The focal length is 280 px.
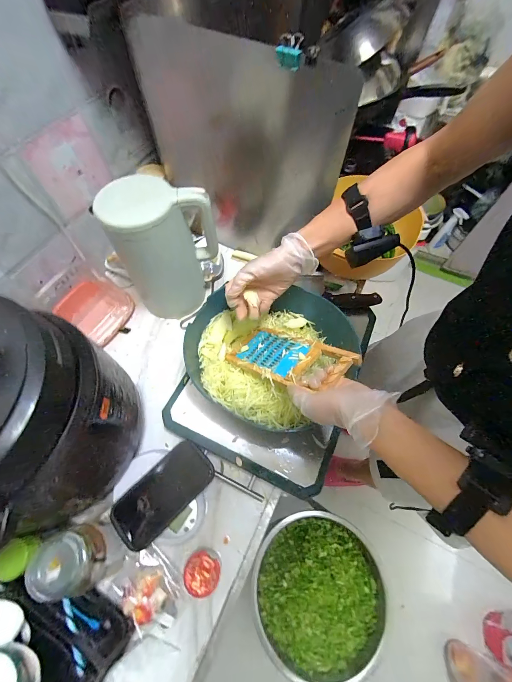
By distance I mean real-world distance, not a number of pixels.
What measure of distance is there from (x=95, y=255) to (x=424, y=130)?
4.338 ft

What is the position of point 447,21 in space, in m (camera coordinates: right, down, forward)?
(0.695, -1.156, 0.997)

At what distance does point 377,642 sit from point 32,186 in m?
1.085

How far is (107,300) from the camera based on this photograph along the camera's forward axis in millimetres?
651

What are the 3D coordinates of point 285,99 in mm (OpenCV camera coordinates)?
(57, -470, 536)

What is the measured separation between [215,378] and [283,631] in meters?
0.517

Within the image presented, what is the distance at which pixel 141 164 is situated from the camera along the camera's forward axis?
27.29 inches

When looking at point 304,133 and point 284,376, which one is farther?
point 304,133

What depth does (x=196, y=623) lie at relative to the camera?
399mm

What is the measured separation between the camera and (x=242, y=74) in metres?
0.448

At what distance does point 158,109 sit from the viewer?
0.551 metres

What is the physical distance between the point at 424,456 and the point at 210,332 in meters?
0.386

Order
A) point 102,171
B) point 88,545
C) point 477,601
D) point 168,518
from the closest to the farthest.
point 88,545 → point 168,518 → point 102,171 → point 477,601

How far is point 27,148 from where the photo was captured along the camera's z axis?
451mm

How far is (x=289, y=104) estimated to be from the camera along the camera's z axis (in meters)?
0.549

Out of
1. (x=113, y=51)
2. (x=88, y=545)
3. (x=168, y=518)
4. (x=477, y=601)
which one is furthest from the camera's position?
(x=477, y=601)

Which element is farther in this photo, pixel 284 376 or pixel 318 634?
pixel 318 634

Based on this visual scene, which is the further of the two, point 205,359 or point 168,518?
point 205,359

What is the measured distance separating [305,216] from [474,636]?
1.530 meters

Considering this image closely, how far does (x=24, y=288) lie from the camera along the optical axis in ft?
1.740

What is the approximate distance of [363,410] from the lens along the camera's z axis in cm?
29.4

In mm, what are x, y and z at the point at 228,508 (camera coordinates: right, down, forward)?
(-46, 284, 467)

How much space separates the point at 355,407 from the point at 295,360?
0.472 ft
